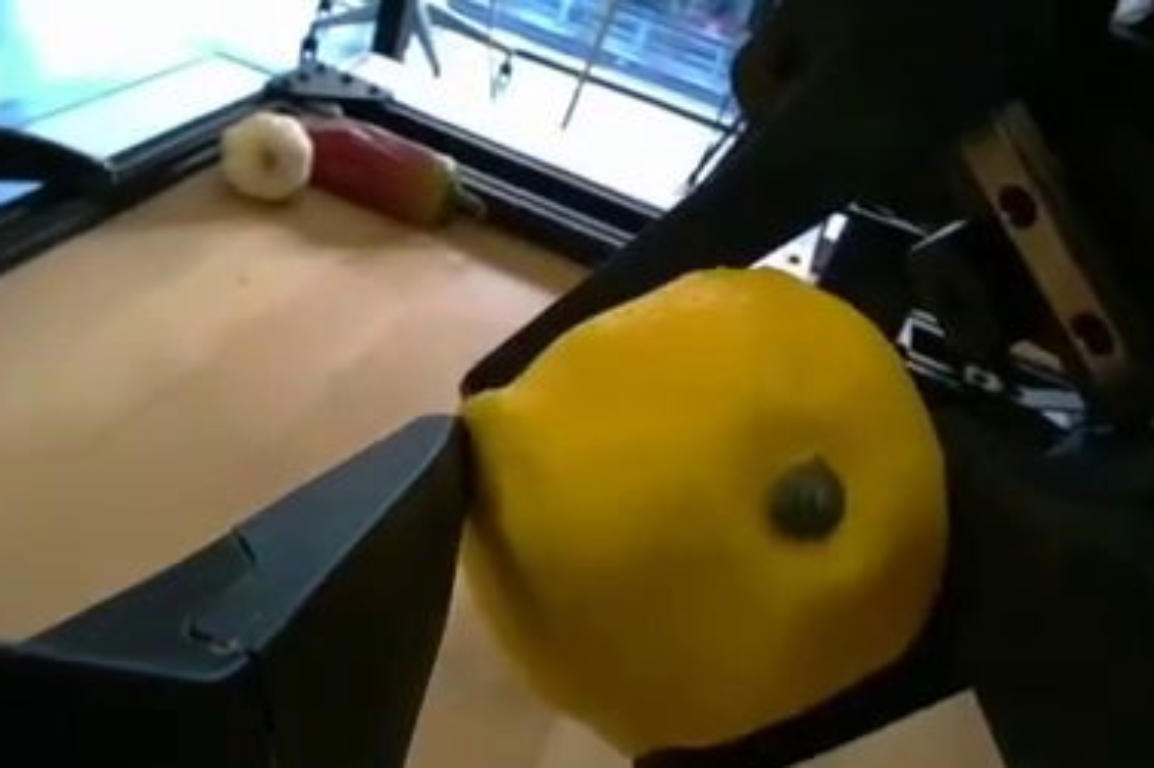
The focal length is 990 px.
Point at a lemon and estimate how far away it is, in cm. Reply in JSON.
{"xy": [708, 515], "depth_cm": 9.1}
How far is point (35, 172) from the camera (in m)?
0.447
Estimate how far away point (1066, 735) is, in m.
0.070
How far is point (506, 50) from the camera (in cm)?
315.2
